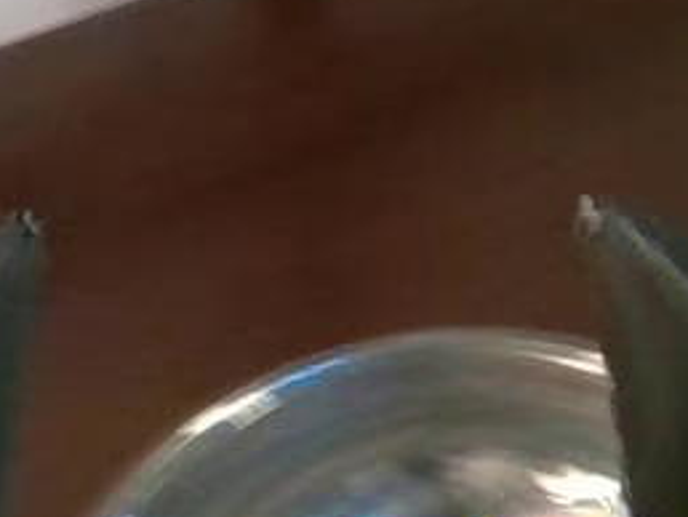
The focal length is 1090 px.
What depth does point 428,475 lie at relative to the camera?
0.934ft

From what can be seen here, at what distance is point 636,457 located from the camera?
10.4cm

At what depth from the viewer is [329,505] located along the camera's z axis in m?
0.281

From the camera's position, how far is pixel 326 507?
281 mm

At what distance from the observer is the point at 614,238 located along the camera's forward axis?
10.7 centimetres

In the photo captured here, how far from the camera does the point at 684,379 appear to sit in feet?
0.308
